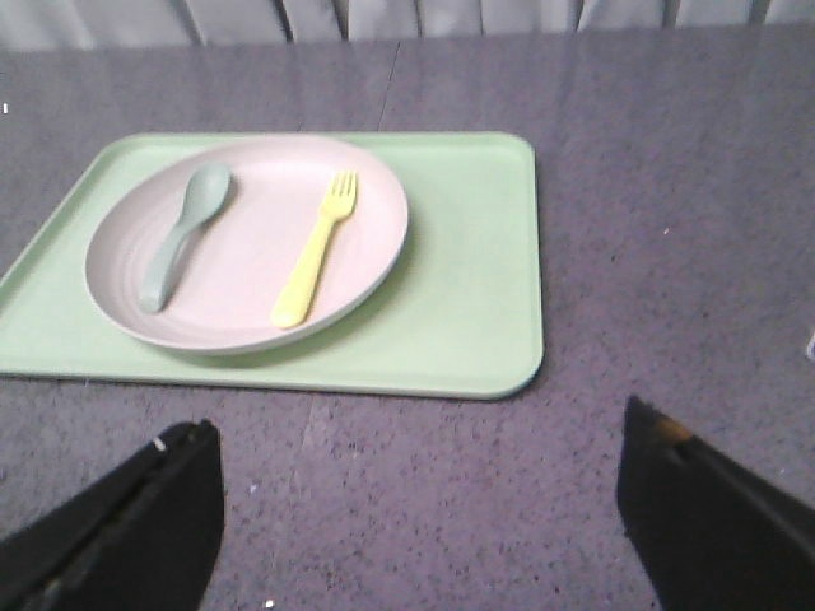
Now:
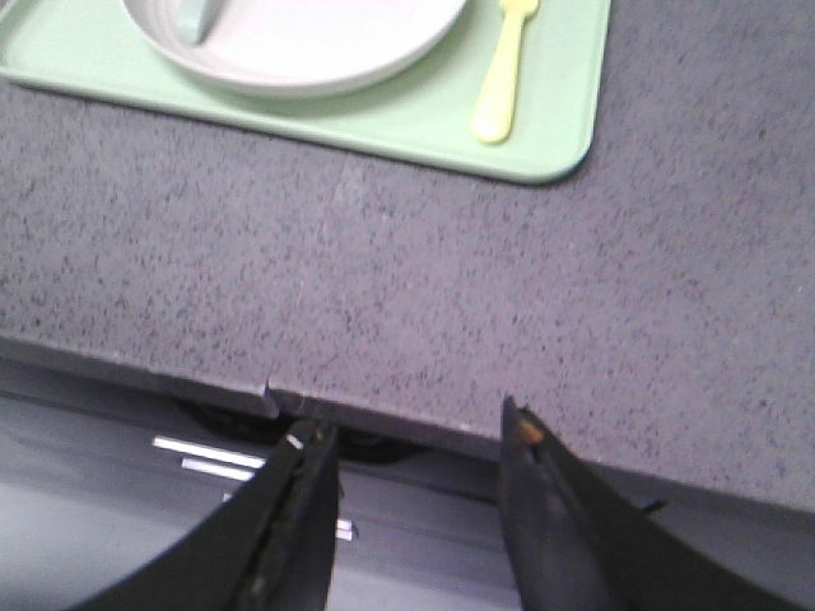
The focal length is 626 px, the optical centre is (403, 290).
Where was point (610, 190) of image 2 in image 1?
[573, 392]
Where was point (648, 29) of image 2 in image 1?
[578, 235]
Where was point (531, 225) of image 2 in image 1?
[502, 441]
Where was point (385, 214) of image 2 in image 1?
[355, 451]
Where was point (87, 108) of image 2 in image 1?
[59, 388]
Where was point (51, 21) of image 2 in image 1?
[28, 308]
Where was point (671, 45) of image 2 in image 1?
[601, 246]
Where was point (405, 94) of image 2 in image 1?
[363, 327]
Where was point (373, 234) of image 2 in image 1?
[346, 475]
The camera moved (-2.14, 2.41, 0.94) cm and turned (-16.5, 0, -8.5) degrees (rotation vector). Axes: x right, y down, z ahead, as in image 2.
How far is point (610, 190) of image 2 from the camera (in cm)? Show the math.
Same point in image 1: (573, 392)
Lens distortion: small
With the camera's turn undone = (573, 392) rotated by (16.5, 0, 8.5) degrees = (568, 235)
Parallax in y = 235 - 190 = 45 px
Pixels from centre = 235 - 290 = -55 px
Depth = (focal length * move down - pixels from centre * move ahead) / parallax = (626 * 2.41 - (-55) * 0.94) / 45 = (1508.66 - (-51.7)) / 45 = 1560.36 / 45 = 34.7 cm
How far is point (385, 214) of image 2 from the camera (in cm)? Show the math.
Same point in image 1: (355, 451)
Lens distortion: small
With the camera's turn undone = (355, 451) rotated by (16.5, 0, 8.5) degrees = (347, 259)
Parallax in y = 259 - 214 = 45 px
Pixels from centre = 259 - 290 = -31 px
Depth = (focal length * move down - pixels from centre * move ahead) / parallax = (626 * 2.41 - (-31) * 0.94) / 45 = (1508.66 - (-29.14)) / 45 = 1537.8 / 45 = 34.2 cm
